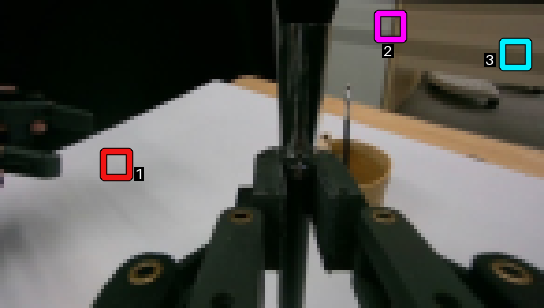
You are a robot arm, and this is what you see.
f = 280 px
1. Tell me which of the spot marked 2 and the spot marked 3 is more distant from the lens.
The spot marked 2.
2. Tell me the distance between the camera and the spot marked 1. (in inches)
17.0 inches.
